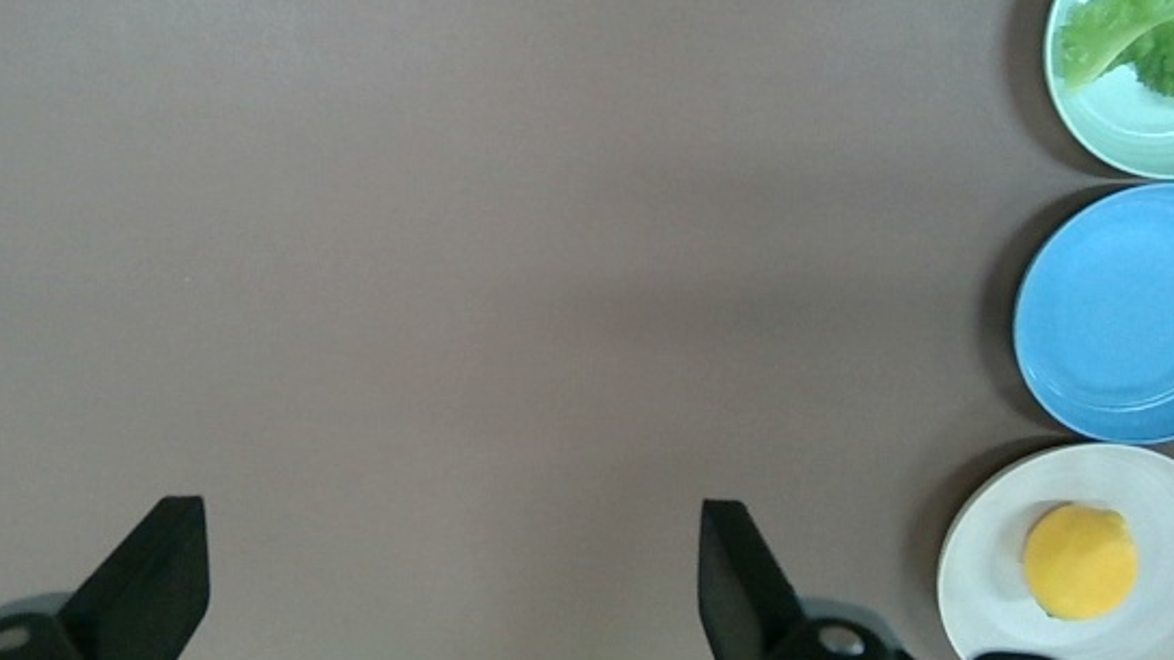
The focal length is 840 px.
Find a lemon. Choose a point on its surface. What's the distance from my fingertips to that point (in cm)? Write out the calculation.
Where the fingertips would meet: at (453, 547), depth: about 16.4 cm
Lemon: at (1077, 557), depth: about 63.3 cm
Forward = object depth - fingertip depth = 63.3 - 16.4 = 46.9 cm
Right of the fingertips: about 44.7 cm
Down from the fingertips: about 18.7 cm
Total distance = sqrt(forward^2 + right^2 + down^2) = sqrt(46.9^2 + 44.7^2 + 18.7^2) = 67.4 cm
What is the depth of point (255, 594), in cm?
68.5
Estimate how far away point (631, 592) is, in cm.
68.0
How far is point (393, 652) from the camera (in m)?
0.69
